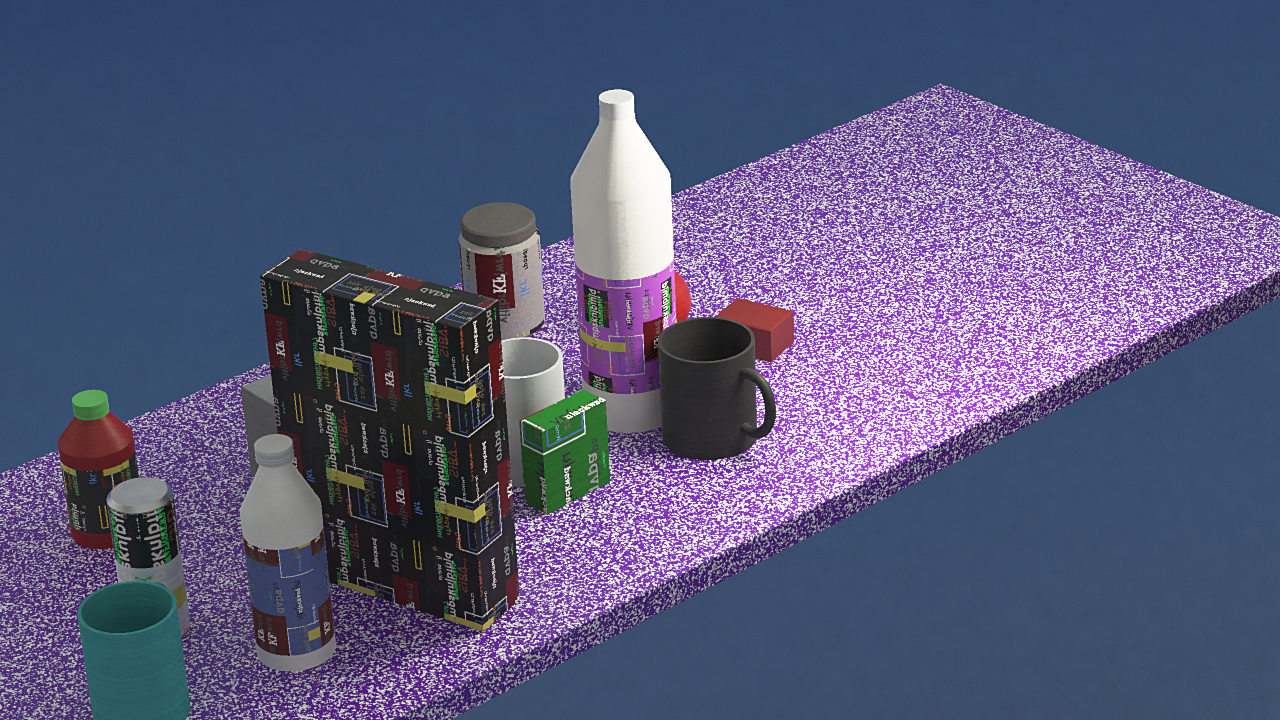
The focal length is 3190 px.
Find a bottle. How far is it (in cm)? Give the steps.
Location: (622, 265)
Opposite edges: (615, 90), (634, 432)
Size in pixels = sqrt((634 - 615)^2 + (432 - 90)^2) = 343 px
True size ≈ 31.9 cm
Distance = focal length * true size / size in pixels = 3190 * 31.9 / 343 = 296.7 cm
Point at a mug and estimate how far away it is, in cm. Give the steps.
Location: (711, 389)
Opposite edges: (714, 317), (720, 458)
Size in pixels = sqrt((720 - 714)^2 + (458 - 317)^2) = 141 px
True size ≈ 12.9 cm
Distance = focal length * true size / size in pixels = 3190 * 12.9 / 141 = 291.9 cm
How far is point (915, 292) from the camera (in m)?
3.09
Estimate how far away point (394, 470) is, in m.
2.57
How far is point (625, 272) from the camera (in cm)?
279.6
